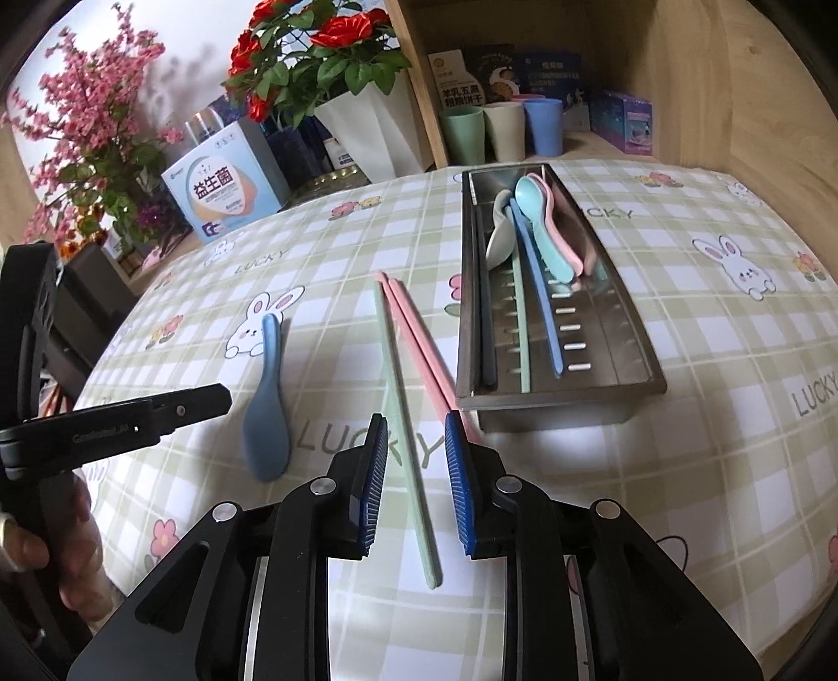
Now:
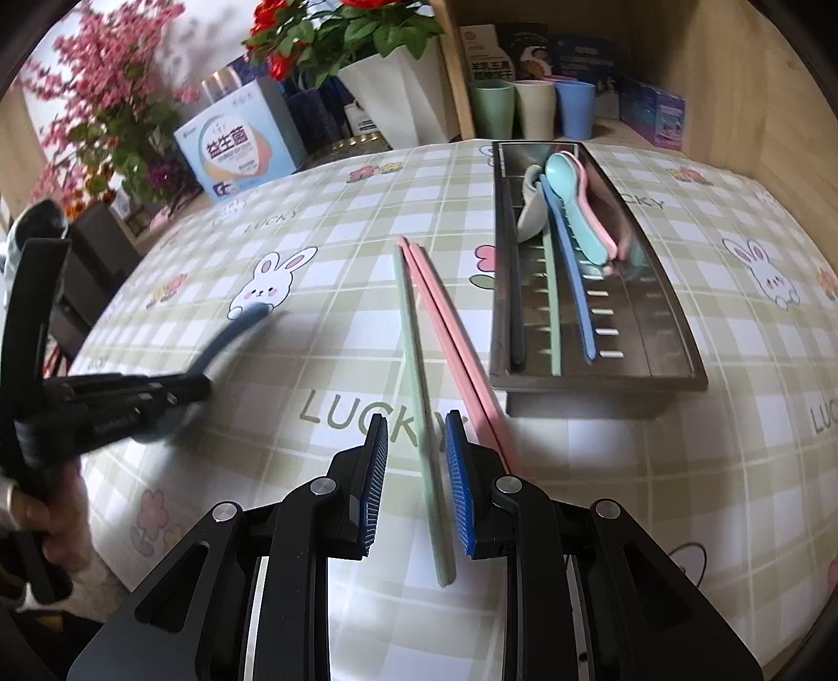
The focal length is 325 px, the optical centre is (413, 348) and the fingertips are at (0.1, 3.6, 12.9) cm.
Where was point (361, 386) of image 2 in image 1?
[349, 414]
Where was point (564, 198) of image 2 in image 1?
[533, 220]
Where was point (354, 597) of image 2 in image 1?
[354, 603]
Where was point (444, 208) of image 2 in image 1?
[421, 240]
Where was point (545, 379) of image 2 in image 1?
[515, 396]
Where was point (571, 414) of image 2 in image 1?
[542, 426]
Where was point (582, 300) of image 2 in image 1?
[549, 318]
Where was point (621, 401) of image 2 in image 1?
[590, 410]
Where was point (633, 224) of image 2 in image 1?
[594, 240]
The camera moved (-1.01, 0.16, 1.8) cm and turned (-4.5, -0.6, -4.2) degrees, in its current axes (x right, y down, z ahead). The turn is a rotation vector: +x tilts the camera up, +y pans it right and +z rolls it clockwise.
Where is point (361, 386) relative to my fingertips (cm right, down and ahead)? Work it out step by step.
Match in image 1: (349, 414)
Lens distortion: too large to triangulate
Depth ≈ 18.0 cm
Right of the camera = (x - centre x) * depth / focal length = (361 - 413) * 18.0 / 325 = -2.9 cm
Down from the camera = (y - centre y) * depth / focal length = (386 - 348) * 18.0 / 325 = 2.1 cm
Offset = (right, down, depth) - fingertips = (-2.9, 2.1, 18.0) - (0.1, 3.6, 12.9) = (-3.0, -1.5, 5.1) cm
If I closed now, would that point be between the fingertips? no
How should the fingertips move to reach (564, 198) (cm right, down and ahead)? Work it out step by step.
Match in image 1: (533, 220)
Lens distortion: too large to triangulate
Depth ≈ 24.4 cm
Right of the camera ≈ 13.5 cm
Down from the camera ≈ -13.3 cm
Offset = (right, down, depth) - fingertips = (13.5, -13.3, 24.4) - (0.1, 3.6, 12.9) = (13.4, -16.9, 11.5) cm
If I closed now, would that point be between the fingertips? no
